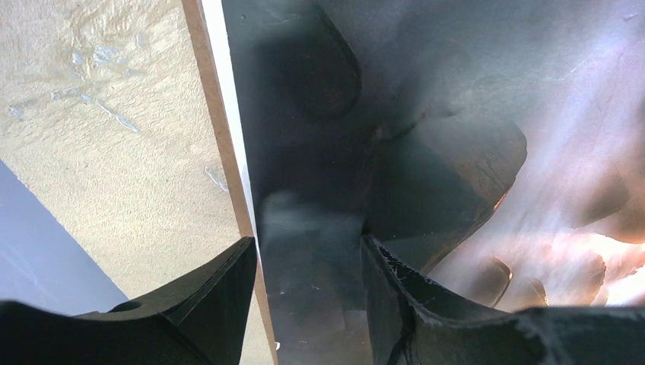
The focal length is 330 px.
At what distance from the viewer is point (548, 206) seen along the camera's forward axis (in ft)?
0.42

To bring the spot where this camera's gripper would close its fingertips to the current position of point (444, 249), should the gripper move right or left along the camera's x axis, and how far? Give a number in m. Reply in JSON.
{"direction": "right", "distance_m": 0.061}

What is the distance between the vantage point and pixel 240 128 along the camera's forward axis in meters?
0.13

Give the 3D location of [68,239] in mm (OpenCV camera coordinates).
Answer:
(-150, 32, 188)

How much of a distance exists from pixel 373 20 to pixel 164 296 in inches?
3.77

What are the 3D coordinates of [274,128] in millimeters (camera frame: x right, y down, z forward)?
(-20, -22, 124)

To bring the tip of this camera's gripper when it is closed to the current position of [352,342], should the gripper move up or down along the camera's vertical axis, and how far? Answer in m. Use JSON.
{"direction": "down", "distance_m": 0.071}

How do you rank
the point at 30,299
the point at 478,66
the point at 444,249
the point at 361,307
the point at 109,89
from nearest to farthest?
the point at 478,66
the point at 109,89
the point at 444,249
the point at 361,307
the point at 30,299

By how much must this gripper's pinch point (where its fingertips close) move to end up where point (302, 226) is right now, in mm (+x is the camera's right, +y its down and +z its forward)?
(-4, -6, 2)

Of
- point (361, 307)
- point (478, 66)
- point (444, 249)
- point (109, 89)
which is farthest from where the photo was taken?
point (361, 307)

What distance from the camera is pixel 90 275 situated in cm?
20.8

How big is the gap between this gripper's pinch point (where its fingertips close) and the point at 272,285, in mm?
45

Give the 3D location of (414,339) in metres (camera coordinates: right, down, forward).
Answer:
(0.017, 0.029, 0.062)

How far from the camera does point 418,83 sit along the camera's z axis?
108 millimetres

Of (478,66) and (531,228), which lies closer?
(478,66)

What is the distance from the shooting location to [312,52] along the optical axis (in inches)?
4.20

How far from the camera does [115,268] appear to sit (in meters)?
0.20

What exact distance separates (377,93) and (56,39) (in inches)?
4.63

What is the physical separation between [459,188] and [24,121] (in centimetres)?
18.7

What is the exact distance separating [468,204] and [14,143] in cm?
20.5

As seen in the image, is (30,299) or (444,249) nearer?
(444,249)

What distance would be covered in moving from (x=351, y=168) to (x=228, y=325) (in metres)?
0.07

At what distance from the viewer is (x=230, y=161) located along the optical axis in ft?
0.45

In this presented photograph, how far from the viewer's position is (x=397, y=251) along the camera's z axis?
0.15m

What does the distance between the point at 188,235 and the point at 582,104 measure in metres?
0.18

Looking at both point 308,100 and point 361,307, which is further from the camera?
point 361,307

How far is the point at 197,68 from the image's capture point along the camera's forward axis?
11.6cm
